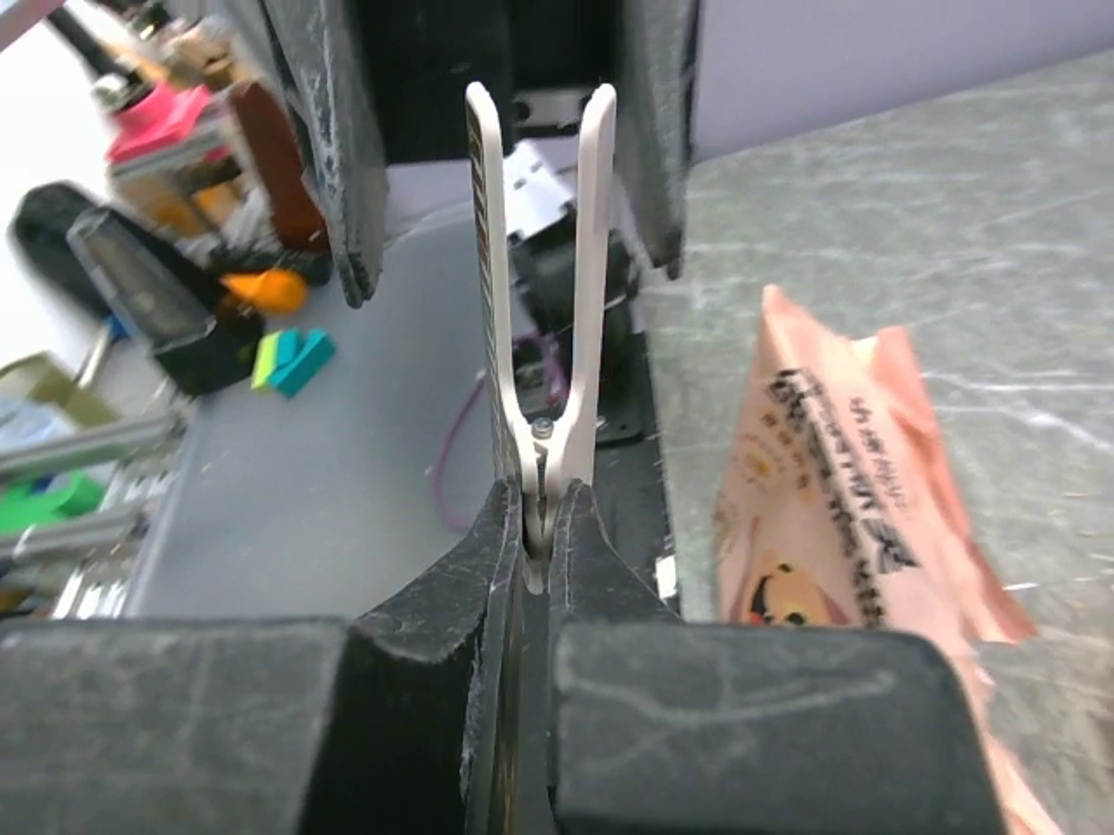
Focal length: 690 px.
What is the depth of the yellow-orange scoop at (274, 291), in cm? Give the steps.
Actual size ≈ 8.7 cm
Opposite edges: (230, 291), (307, 291)
Size in the image = 307 − 230 = 77 px
Distance = focal length × actual size / size in the image = 690 × 8.7 / 77 = 78.0 cm
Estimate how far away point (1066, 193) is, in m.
0.570
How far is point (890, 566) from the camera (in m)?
0.266
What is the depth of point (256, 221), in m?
0.941
